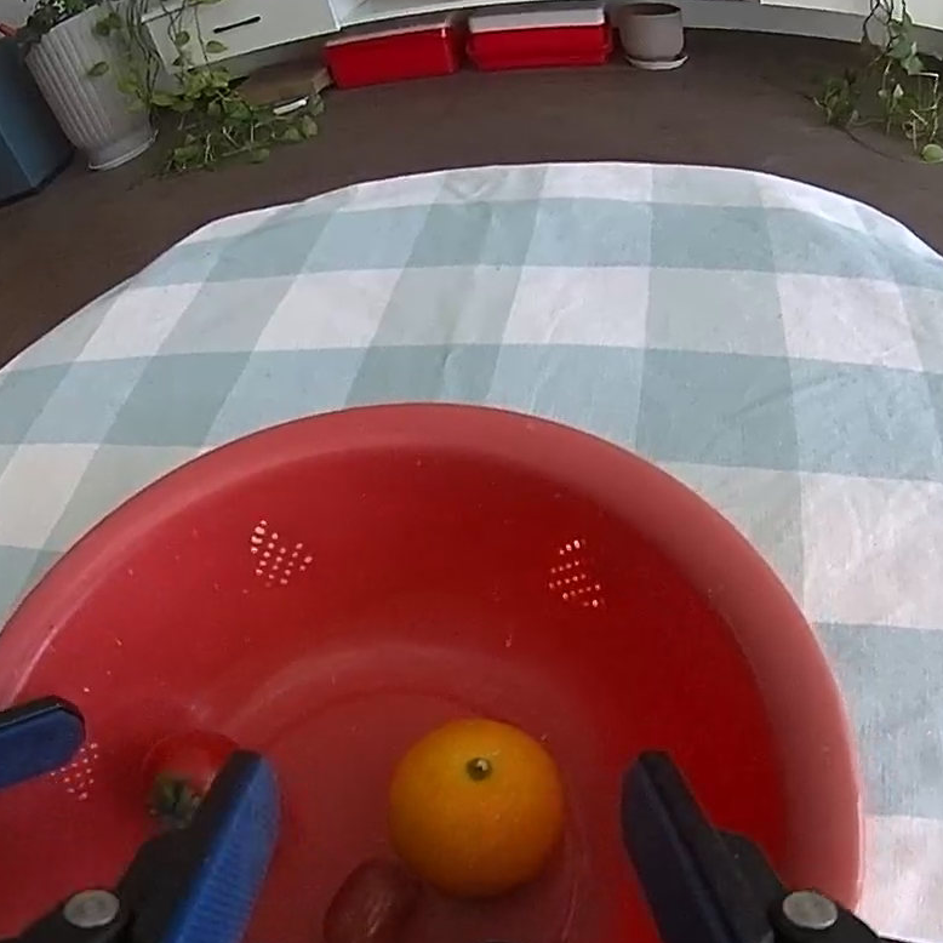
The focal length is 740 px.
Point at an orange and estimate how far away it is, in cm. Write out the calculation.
Position in the image: (474, 799)
Opposite edges: (389, 808), (563, 808)
Apparent size = 563 - 389 = 174 px
Physical size ≈ 3.6 cm
Depth = focal length × physical size / apparent size = 740 × 3.6 / 174 = 15.3 cm
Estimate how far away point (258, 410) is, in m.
0.279
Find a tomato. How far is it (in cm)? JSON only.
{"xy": [184, 761], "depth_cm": 17.2}
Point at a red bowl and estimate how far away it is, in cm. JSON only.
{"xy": [332, 586], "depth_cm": 20.1}
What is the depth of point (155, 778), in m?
0.171
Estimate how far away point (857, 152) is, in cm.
113.9
